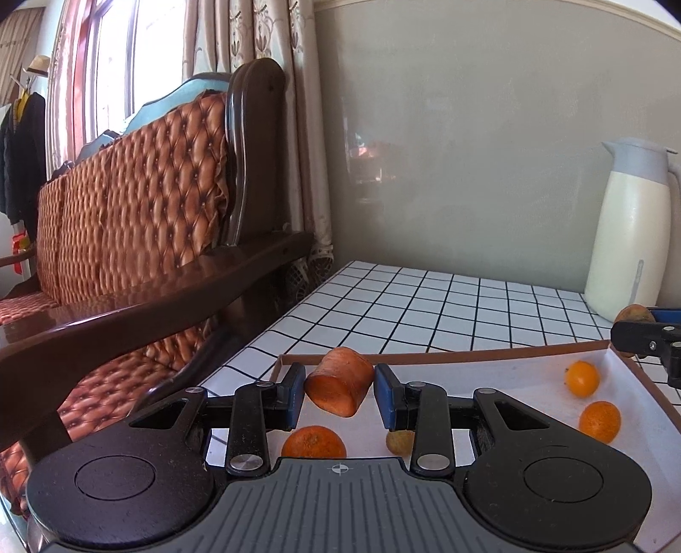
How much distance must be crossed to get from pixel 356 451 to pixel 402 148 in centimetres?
50.6

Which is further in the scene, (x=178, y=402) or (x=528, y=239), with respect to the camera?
(x=528, y=239)

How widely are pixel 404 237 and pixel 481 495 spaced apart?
576 millimetres

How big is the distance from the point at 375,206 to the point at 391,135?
0.14m

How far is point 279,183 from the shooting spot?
58.4 centimetres

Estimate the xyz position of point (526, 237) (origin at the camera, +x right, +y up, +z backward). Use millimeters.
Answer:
(330, 102, -492)

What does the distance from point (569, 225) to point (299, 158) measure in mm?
515

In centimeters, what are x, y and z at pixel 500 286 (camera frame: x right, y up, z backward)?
(26.6, 1.5, -48.6)

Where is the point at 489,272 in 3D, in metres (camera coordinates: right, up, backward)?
(0.275, 0.042, -0.545)

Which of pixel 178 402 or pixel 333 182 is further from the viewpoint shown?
pixel 333 182

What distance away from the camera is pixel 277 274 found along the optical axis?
21.95 inches

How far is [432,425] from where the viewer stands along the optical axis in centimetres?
7.6

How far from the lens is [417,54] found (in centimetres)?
44.1

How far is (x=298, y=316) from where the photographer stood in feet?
1.38

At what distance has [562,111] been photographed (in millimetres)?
374

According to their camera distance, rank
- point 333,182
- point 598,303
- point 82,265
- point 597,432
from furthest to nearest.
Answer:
point 82,265 → point 333,182 → point 598,303 → point 597,432

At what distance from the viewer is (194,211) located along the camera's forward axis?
1.623ft

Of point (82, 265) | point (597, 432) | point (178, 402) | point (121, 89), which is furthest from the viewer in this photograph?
point (121, 89)

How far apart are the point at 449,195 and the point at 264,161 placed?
33.1 cm

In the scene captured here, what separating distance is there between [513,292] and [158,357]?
70.4 centimetres

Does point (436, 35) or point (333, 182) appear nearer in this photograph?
point (436, 35)

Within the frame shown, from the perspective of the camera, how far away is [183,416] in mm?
75

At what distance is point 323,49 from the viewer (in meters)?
0.50
